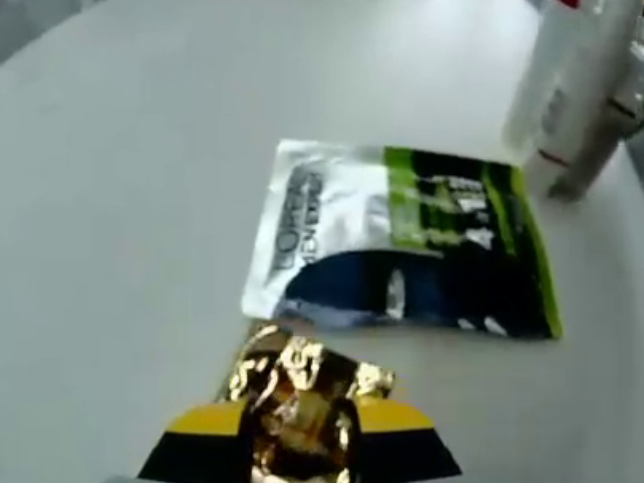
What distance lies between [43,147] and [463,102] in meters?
0.365

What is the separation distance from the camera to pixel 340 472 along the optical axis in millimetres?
97

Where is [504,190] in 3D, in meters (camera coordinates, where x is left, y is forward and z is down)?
(-0.115, 0.189, -0.032)

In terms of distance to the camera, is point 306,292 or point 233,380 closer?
point 233,380

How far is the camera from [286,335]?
136 mm

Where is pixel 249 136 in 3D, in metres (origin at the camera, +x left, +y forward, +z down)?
(0.046, 0.211, -0.069)

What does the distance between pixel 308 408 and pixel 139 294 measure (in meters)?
0.097

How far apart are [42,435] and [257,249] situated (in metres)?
0.146

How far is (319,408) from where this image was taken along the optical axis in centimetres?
11.0

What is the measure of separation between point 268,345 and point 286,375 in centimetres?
1.6

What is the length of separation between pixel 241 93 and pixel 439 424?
254 millimetres

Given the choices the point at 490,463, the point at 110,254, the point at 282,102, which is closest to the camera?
the point at 490,463

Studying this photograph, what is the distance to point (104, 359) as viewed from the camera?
0.408ft

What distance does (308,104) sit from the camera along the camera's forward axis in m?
0.233

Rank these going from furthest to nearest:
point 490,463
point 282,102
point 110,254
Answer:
point 282,102 → point 110,254 → point 490,463

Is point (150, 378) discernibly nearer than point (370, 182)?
Yes

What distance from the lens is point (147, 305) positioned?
0.142 metres

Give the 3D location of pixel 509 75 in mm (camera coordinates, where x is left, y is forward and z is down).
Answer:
(-209, 298, -181)

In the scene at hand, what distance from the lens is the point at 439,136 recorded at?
0.715ft

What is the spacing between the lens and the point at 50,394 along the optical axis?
11.0 centimetres

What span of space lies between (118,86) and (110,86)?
0.012 meters

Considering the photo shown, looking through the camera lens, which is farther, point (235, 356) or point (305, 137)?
point (305, 137)

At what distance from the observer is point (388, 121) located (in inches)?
8.82
